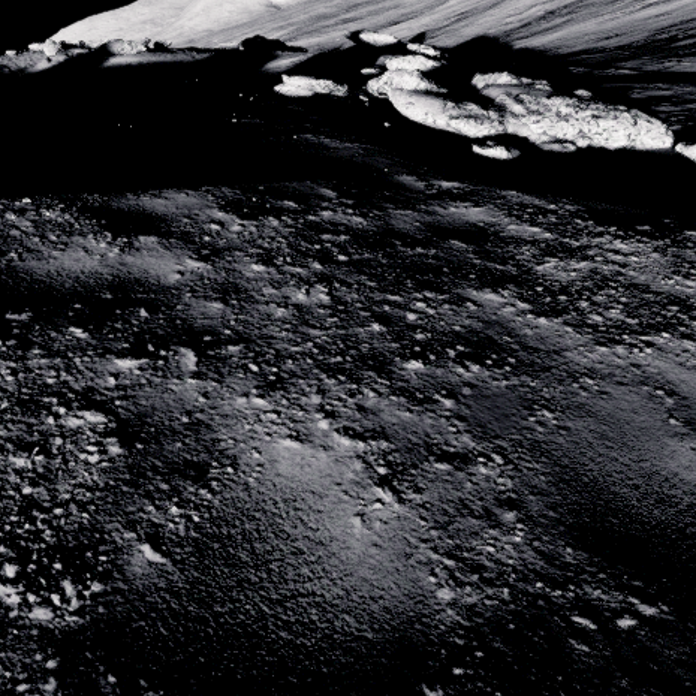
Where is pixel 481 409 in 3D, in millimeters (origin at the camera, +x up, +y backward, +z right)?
(-285, -2254, 633)

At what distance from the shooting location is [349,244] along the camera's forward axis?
3.42 metres

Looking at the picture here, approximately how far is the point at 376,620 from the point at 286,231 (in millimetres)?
2660

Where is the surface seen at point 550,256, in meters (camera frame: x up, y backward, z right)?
(0.67, -3.41, 1.48)

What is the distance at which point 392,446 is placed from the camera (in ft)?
6.78

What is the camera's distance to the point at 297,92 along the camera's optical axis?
8398 millimetres

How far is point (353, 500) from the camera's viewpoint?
187cm

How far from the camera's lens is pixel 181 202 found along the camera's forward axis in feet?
12.4

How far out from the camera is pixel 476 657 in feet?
4.93

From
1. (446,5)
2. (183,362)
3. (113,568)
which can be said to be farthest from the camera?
(446,5)

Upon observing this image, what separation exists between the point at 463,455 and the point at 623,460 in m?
0.71

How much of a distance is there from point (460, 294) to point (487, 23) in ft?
141

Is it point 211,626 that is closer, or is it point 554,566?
point 211,626

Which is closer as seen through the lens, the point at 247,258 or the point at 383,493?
the point at 383,493

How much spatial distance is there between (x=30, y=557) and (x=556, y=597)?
5.81ft

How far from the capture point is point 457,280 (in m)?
3.13

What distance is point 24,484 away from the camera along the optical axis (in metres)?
1.87

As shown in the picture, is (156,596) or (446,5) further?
(446,5)

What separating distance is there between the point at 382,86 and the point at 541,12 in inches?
1307

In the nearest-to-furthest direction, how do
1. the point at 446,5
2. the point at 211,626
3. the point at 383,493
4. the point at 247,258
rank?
the point at 211,626, the point at 383,493, the point at 247,258, the point at 446,5

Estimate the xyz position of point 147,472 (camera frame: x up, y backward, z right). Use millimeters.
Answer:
(-481, -1926, -779)

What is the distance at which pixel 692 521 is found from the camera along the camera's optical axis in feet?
6.13

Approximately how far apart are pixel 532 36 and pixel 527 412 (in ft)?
104
